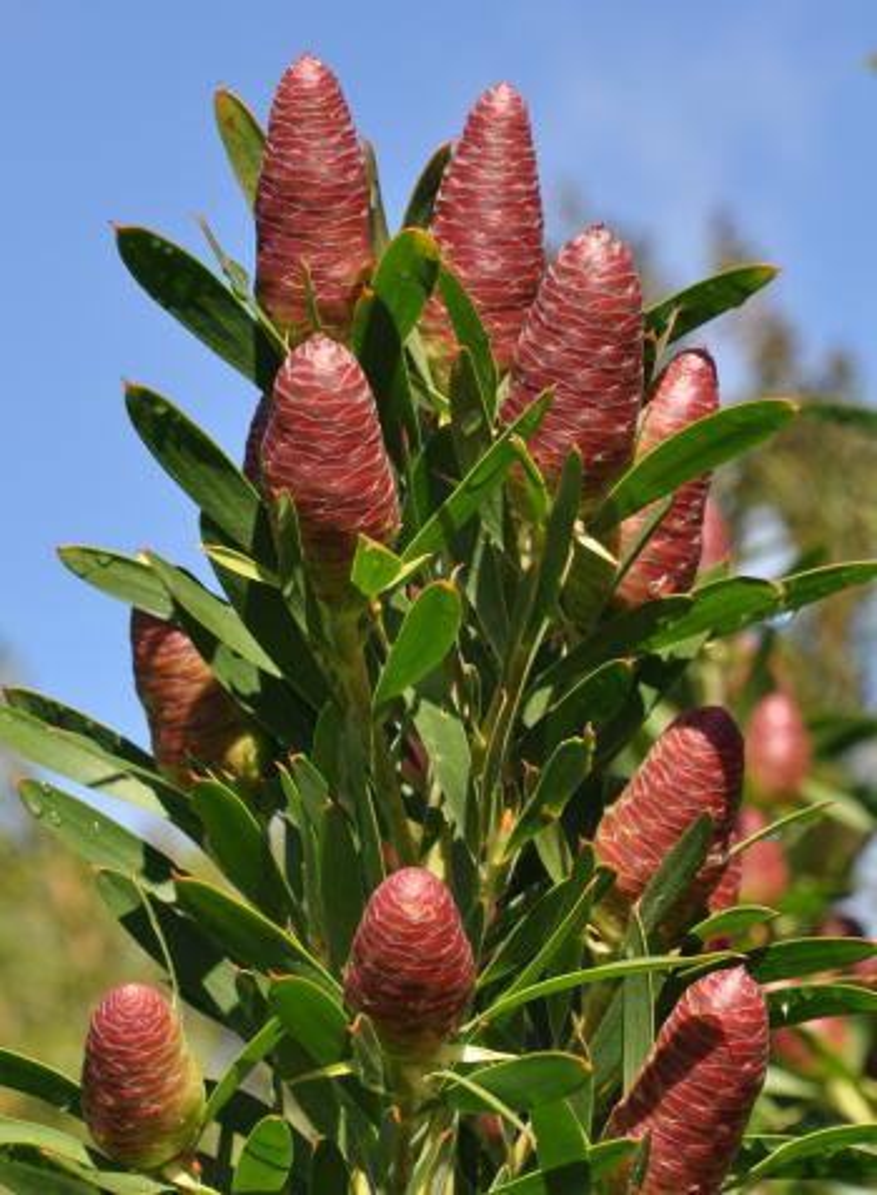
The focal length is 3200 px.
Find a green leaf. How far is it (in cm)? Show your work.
Location: (590, 980)
Opposite edges: (479, 1013), (732, 955)
Size in pixels = sqrt((732 - 479)**2 + (1013 - 955)**2) = 260 px
True size ~ 4.0 cm
Distance from the camera = focal length * true size / size in pixels = 3200 * 4.0 / 260 = 49.2 cm
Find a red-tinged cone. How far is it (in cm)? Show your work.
Location: (492, 221)
Opposite edges: (497, 362), (499, 83)
Size in pixels = sqrt((499 - 497)**2 + (362 - 83)**2) = 279 px
True size ~ 4.6 cm
Distance from the camera = focal length * true size / size in pixels = 3200 * 4.6 / 279 = 52.8 cm
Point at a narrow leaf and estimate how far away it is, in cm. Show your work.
Location: (692, 457)
Opposite edges: (592, 524), (785, 402)
Size in pixels = sqrt((785 - 592)**2 + (524 - 402)**2) = 228 px
True size ~ 3.7 cm
Distance from the camera = focal length * true size / size in pixels = 3200 * 3.7 / 228 = 51.9 cm
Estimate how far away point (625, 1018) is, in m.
0.509
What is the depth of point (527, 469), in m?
0.508
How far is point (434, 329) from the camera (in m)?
0.546
